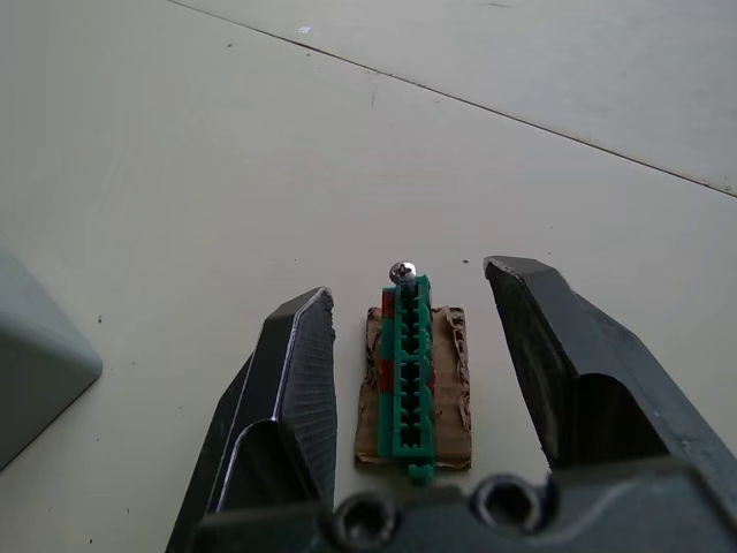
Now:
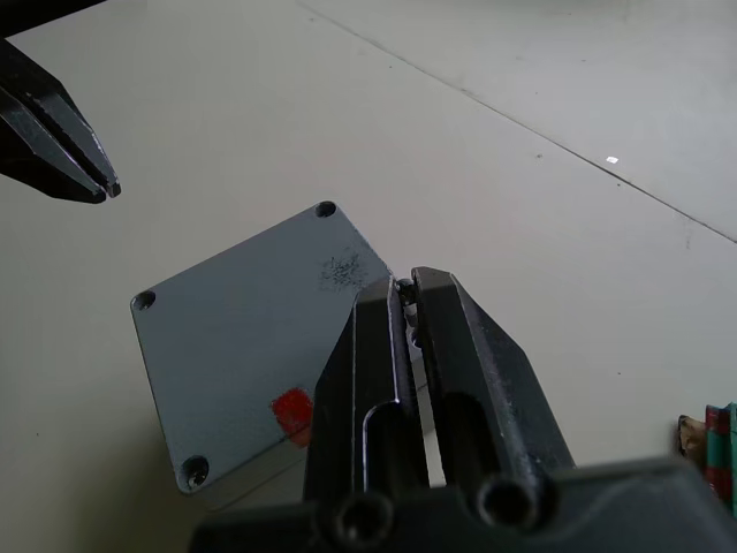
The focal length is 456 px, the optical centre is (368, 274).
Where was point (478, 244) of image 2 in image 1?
[155, 98]
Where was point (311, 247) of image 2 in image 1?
out of view
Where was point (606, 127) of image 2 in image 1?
out of view
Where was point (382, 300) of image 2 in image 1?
on the gripper
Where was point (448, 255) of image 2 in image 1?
[115, 120]
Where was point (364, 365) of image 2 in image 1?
on the gripper
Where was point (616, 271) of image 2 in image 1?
[322, 87]
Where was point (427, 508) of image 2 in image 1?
on the gripper
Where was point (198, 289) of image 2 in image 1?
out of view
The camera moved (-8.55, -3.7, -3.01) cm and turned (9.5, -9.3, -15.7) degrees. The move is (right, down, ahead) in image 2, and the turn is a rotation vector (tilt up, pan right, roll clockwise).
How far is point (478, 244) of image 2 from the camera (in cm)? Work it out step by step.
In image 1: (155, 98)
Lens distortion: small
Without the rotation = (155, 98) rotated by (-9.5, 9.3, 15.7) degrees = (287, 151)
Shift in x = 287 - 478 = -191 px
Pixels from centre = 287 - 368 = -81 px
Depth = (focal length * move right - pixels from centre * move ahead) / shift = (456 * (-8.55) - (-81) * (-3.01)) / (-191) = (-3898.8 - 243.81) / (-191) = -4142.61 / (-191) = 21.7 cm
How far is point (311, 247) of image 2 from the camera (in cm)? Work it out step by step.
In image 1: out of view, so can't triangulate
Depth ≈ 14.5 cm
